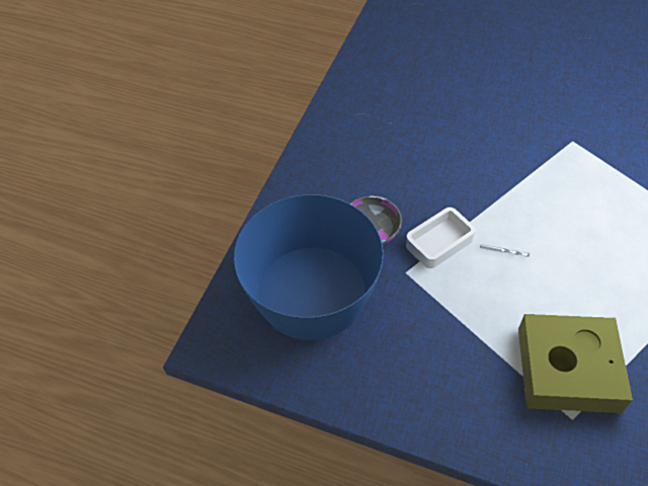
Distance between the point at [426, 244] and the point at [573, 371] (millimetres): 302 millimetres
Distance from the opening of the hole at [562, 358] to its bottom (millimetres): 38 millimetres
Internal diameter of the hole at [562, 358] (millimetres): 39 millimetres
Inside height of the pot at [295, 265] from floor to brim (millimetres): 106 millimetres
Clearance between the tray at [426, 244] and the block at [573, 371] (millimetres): 156 millimetres
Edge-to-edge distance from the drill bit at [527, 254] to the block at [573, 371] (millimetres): 129 millimetres
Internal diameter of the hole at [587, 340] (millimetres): 36 millimetres
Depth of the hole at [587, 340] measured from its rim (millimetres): 6 millimetres
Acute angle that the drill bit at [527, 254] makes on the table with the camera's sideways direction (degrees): 15°
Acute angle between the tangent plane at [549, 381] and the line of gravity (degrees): 90°
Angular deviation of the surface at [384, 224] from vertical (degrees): 90°
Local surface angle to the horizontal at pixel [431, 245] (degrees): 0°
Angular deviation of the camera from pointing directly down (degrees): 36°
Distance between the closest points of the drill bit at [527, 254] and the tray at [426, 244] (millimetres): 14 millimetres
